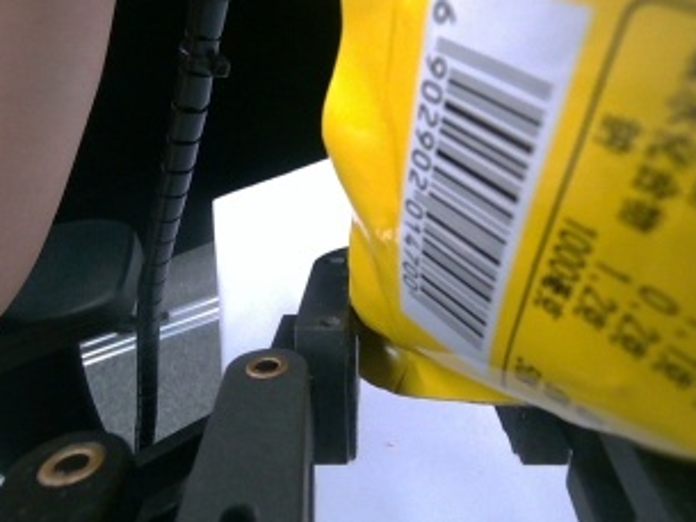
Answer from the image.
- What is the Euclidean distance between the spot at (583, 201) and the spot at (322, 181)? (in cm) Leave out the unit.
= 33.1
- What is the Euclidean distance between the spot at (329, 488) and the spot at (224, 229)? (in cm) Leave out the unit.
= 21.0
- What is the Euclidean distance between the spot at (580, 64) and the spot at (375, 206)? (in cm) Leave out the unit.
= 3.2
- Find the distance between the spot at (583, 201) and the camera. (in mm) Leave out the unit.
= 46
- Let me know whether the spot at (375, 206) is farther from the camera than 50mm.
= Yep.
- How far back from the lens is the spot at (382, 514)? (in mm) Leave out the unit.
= 197
